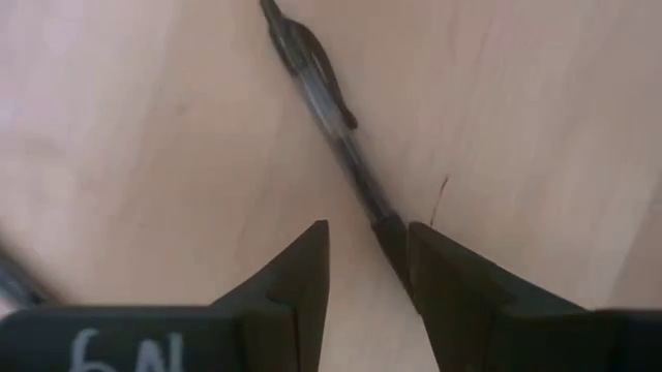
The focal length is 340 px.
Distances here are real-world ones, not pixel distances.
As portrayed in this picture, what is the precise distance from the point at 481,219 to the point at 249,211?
87 mm

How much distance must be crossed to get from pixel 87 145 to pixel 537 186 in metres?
0.169

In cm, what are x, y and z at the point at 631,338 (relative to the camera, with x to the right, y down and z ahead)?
(3.4, 1.7, 3.7)

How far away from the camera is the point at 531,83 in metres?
0.121

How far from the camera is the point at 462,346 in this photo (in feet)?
0.232

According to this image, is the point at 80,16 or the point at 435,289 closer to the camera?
the point at 435,289

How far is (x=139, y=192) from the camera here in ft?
0.412

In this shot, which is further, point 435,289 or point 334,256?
point 334,256

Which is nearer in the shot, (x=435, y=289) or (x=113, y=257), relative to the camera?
(x=435, y=289)

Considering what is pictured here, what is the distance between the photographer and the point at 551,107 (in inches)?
4.79

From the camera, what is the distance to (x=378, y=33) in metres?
0.121

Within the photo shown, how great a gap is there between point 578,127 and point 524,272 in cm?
5.7

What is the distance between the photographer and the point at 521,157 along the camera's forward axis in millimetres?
123

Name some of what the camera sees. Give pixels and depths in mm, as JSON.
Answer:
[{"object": "black pen", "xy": [329, 98], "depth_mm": 122}]

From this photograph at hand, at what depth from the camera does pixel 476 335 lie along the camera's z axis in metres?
0.066

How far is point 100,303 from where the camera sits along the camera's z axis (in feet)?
0.421

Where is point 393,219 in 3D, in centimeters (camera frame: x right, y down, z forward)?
(2.3, 1.2, 12.4)

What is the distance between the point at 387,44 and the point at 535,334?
0.103m
